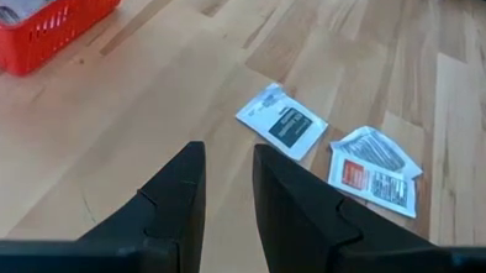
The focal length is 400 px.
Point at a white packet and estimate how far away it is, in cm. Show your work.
Position in the image: (289, 125)
Opposite edges: (253, 98), (312, 144)
Size in the image = √((312 − 253)² + (144 − 98)²) = 75 px
True size ≈ 5.8 cm
Depth = focal length × true size ÷ size in the image = 400 × 5.8 ÷ 75 = 30.9 cm
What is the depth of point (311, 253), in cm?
6.7
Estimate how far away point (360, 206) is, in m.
0.071
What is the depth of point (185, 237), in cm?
6.0
